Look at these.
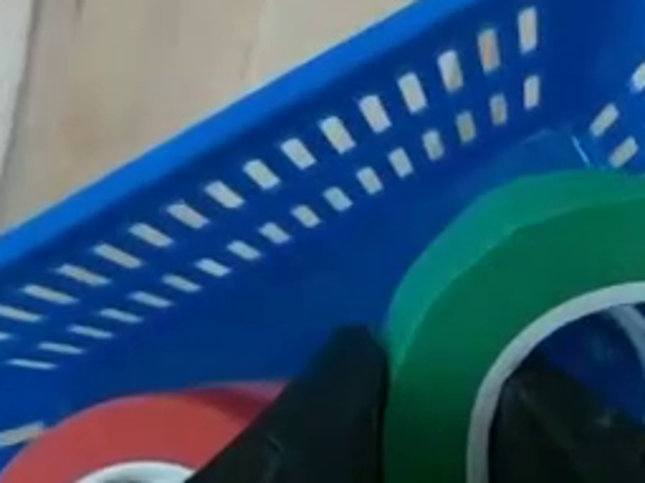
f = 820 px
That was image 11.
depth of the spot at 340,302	0.195 m
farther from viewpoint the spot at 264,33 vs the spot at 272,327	the spot at 264,33
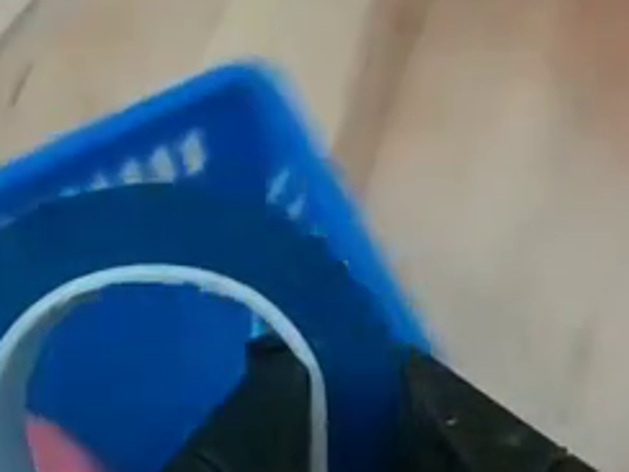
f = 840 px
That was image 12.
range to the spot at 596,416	0.241 m
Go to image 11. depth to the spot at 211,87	0.229 m
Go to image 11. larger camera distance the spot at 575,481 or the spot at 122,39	the spot at 122,39
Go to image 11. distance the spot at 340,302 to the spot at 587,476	0.129 m
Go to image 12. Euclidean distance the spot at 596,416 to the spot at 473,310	0.045 m
